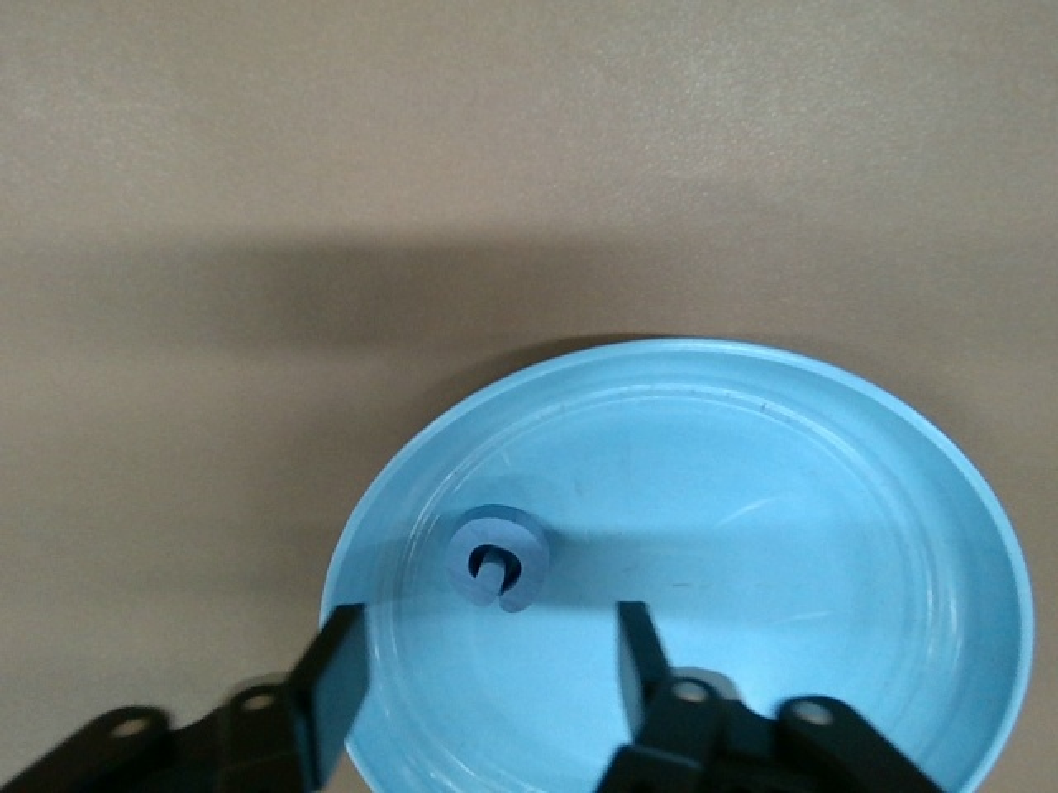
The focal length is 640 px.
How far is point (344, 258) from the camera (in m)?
0.17
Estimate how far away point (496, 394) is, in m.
0.16
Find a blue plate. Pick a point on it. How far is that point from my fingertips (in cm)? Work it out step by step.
Where the fingertips would meet: pixel (490, 632), depth ≈ 16.4 cm
Blue plate: pixel (814, 544), depth ≈ 18.8 cm
Ahead = object depth - fingertip depth = 18.8 - 16.4 = 2.4 cm
Right of the fingertips ≈ 9.4 cm
Down from the fingertips ≈ -1.7 cm
Total distance = sqrt(ahead^2 + right^2 + down^2) = sqrt(2.4^2 + 9.4^2 + (-1.7)^2) = 9.8 cm
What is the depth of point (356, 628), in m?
0.14
